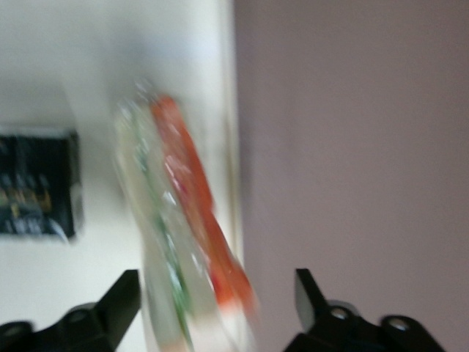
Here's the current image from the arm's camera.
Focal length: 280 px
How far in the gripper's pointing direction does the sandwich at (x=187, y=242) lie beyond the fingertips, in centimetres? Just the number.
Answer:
0.9
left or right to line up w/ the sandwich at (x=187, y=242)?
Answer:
left
